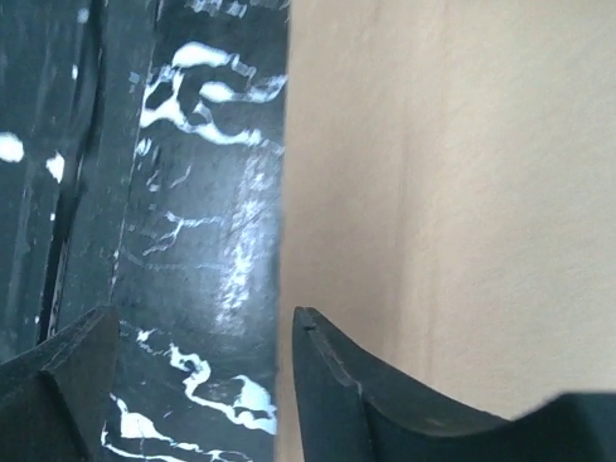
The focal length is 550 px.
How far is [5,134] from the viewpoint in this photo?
26.2 centimetres

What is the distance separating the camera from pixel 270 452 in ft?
0.816

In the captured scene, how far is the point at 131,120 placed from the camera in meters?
0.255

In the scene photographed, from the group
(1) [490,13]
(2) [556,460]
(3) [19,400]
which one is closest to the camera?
(2) [556,460]

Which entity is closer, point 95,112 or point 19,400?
point 19,400

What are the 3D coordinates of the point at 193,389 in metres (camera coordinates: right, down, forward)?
(-0.055, 0.075, 0.252)

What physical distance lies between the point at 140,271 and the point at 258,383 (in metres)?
0.077

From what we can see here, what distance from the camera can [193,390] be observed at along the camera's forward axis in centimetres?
25.2

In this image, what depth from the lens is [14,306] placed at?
0.870ft

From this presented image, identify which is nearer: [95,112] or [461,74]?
[461,74]

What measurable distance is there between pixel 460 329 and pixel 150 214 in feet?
0.472

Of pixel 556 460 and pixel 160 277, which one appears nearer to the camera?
pixel 556 460

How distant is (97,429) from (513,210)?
15.9 centimetres

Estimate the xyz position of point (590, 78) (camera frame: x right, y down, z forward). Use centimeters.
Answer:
(9.4, -5.1, 20.0)

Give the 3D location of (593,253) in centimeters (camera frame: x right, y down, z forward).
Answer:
(9.7, 0.8, 20.2)

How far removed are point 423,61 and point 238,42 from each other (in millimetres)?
84

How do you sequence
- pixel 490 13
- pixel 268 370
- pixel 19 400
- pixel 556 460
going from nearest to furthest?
pixel 556 460 → pixel 19 400 → pixel 490 13 → pixel 268 370

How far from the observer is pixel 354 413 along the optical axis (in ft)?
0.253

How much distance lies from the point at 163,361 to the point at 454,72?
17.6cm

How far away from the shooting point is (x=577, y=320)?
0.204 meters

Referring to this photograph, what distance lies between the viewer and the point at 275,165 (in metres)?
0.244

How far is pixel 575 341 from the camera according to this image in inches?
8.04

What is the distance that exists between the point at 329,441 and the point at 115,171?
8.09 inches
